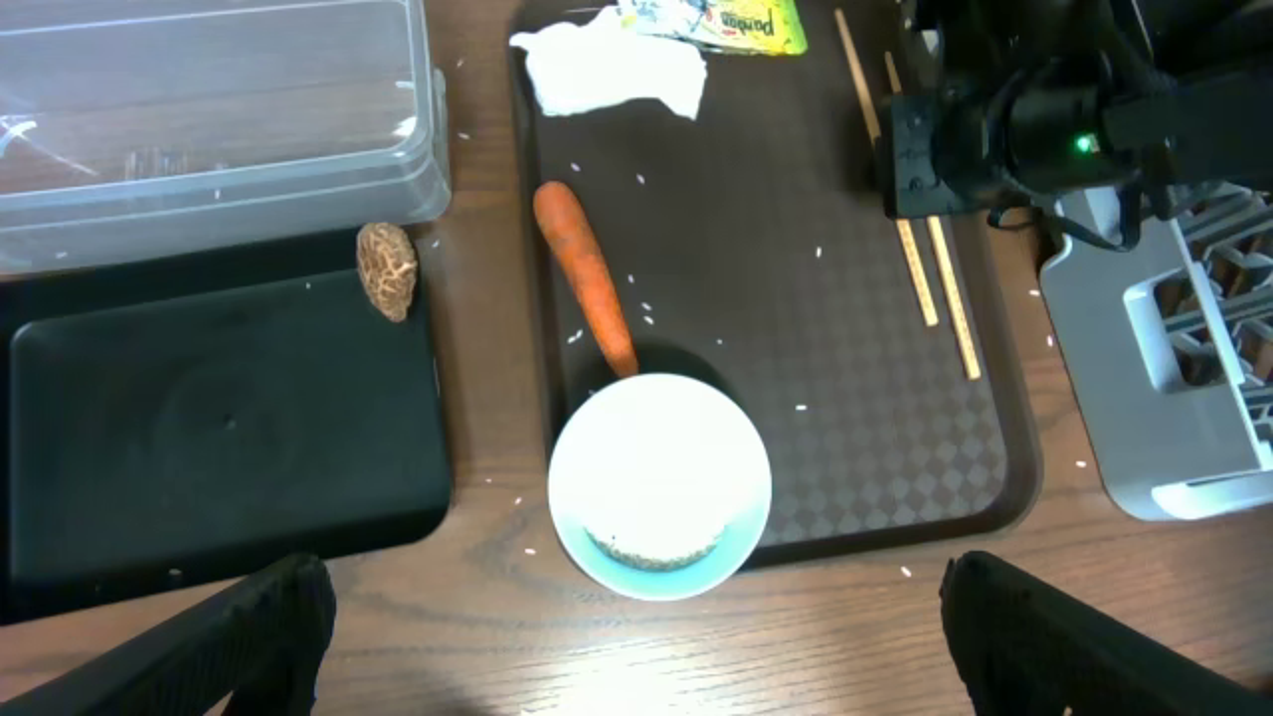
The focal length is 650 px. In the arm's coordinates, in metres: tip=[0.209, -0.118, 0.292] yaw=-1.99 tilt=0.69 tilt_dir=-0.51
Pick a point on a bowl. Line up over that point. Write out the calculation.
Bowl: at (661, 428)
Spot straight below the gripper: (601, 529)
Gap right in the image ≈ 0.033 m
Gap up in the image ≈ 0.057 m
Image right, in the arm's axes = (cos(yaw), sin(yaw)) = (cos(-1.99), sin(-1.99)) = (-0.407, -0.913)
Image up, in the arm's axes = (-sin(yaw), cos(yaw)) = (0.913, -0.407)
Move = gap right × image right + gap up × image up = 0.033 × (-0.407, -0.913) + 0.057 × (0.913, -0.407) = (0.039, -0.053) m
New position = tip + move = (0.209, -0.118) + (0.039, -0.053) = (0.248, -0.171) m
Distance to move = √(0.039² + (-0.053)²) = 0.066 m
Lined up before moving (within 0.02 m)? 0.066 ≥ 0.02, so no
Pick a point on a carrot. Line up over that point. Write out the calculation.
Carrot: at (559, 211)
Spot straight below the gripper: (601, 529)
Gap right in the image ≈ -0.031 m
Gap up in the image ≈ 0.189 m
Image right, in the arm's axes = (cos(yaw), sin(yaw)) = (cos(-1.99), sin(-1.99)) = (-0.407, -0.913)
Image up, in the arm's axes = (-sin(yaw), cos(yaw)) = (0.913, -0.407)
Move = gap right × image right + gap up × image up = -0.031 × (-0.407, -0.913) + 0.189 × (0.913, -0.407) = (0.185, -0.049) m
New position = tip + move = (0.209, -0.118) + (0.185, -0.049) = (0.394, -0.167) m
Distance to move = √(0.185² + (-0.049)²) = 0.191 m
Lined up before moving (within 0.02 m)? 0.191 ≥ 0.02, so no
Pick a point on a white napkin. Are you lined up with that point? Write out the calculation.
White napkin: at (599, 66)
Spot straight below the gripper: (601, 529)
Gap right in the image ≈ -0.009 m
Gap up in the image ≈ 0.301 m
Image right, in the arm's axes = (cos(yaw), sin(yaw)) = (cos(-1.99), sin(-1.99)) = (-0.407, -0.913)
Image up, in the arm's axes = (-sin(yaw), cos(yaw)) = (0.913, -0.407)
Move = gap right × image right + gap up × image up = -0.009 × (-0.407, -0.913) + 0.301 × (0.913, -0.407) = (0.278, -0.114) m
New position = tip + move = (0.209, -0.118) + (0.278, -0.114) = (0.487, -0.232) m
Distance to move = √(0.278² + (-0.114)²) = 0.300 m
Lined up (within 0.02 m)? 0.300 ≥ 0.02, so no
